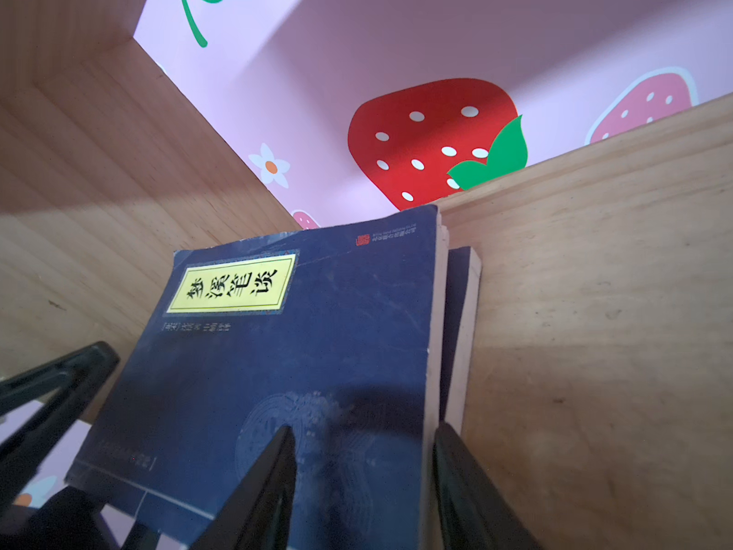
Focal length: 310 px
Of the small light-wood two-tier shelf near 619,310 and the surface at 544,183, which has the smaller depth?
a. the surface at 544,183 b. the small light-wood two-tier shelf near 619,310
b. the small light-wood two-tier shelf near 619,310
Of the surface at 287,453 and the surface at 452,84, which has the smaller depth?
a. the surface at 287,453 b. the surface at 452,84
a. the surface at 287,453
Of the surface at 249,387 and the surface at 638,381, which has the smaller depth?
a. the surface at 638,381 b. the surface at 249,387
a. the surface at 638,381
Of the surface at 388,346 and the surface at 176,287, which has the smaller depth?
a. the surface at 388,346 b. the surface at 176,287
a. the surface at 388,346
